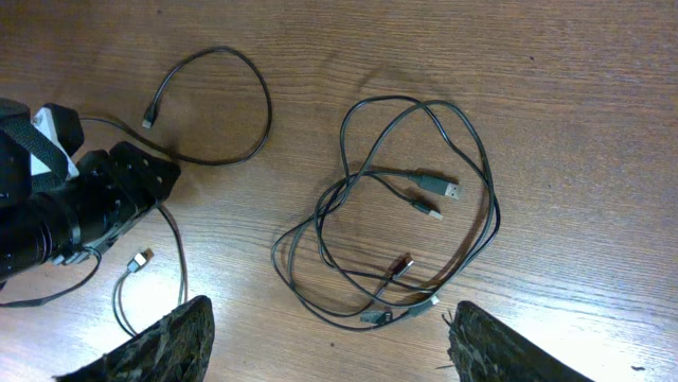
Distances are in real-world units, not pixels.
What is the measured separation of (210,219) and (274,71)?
7.07 inches

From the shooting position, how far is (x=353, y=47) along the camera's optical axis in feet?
1.068

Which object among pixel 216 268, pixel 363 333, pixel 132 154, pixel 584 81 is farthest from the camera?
pixel 216 268

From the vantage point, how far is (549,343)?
0.322 m

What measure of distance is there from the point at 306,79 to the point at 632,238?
1.068 ft

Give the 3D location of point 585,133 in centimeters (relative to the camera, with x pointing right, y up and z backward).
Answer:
(21.2, 4.8, -28.9)

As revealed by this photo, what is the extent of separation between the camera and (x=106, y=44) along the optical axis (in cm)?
39.3

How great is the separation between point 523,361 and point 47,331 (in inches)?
25.32

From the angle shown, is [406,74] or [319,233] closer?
[406,74]

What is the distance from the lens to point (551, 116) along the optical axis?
0.294 metres

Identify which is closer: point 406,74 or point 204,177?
point 406,74

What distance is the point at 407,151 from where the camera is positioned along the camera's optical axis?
32.8 cm

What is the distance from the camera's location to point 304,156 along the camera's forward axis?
35.4cm

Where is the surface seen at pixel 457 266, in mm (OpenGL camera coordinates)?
(118, -74, -333)

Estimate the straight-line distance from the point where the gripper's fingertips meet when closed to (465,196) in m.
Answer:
0.258

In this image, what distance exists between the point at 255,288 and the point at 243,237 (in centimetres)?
6.1

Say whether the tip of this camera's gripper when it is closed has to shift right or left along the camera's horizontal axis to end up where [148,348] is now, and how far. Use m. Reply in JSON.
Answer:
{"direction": "left", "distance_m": 0.035}

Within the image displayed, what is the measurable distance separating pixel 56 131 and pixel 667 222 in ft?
1.744

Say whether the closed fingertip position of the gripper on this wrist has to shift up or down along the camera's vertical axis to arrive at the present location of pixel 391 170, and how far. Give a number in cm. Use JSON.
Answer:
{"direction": "up", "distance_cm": 5.4}

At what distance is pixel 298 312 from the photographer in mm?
384

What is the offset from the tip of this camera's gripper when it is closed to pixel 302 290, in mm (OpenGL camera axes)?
(-37, -75, -283)

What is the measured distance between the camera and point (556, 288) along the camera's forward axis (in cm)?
31.3

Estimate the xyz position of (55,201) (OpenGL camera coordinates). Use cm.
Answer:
(-21.7, -0.8, -26.3)

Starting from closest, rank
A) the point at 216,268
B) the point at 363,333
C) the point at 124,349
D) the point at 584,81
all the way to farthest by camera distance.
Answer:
the point at 124,349 < the point at 584,81 < the point at 363,333 < the point at 216,268

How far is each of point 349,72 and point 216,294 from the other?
0.960 feet

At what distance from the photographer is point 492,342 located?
72 millimetres

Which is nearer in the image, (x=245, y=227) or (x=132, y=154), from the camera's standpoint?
(x=132, y=154)
